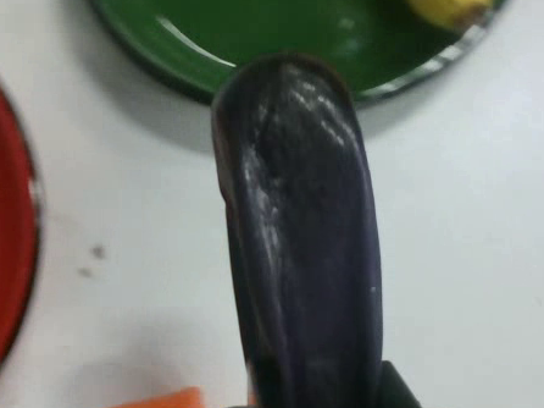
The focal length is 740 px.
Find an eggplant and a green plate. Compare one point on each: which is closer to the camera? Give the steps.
Eggplant: pixel (304, 254), depth ≈ 16.0 cm
Green plate: pixel (260, 28), depth ≈ 37.2 cm
Compare the depths: 16.0 < 37.2
Closer to the camera: eggplant
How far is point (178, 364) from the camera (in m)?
0.350
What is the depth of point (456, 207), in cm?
36.1
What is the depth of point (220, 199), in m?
0.363
